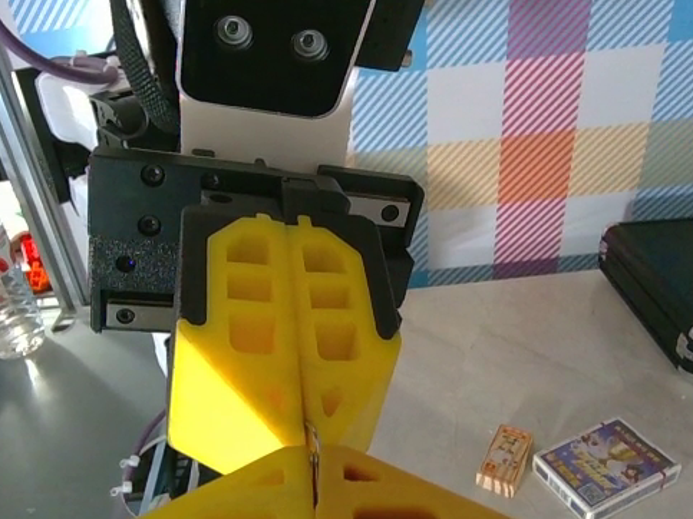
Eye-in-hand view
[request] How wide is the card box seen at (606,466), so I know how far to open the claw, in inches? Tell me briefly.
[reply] Roughly 2.4 inches.
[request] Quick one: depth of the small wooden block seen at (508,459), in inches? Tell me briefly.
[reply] Roughly 17.7 inches from the viewpoint.
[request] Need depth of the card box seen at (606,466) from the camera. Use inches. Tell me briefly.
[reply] Close to 16.9 inches.
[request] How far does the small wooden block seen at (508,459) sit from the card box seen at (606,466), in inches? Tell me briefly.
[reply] That's roughly 2.8 inches.
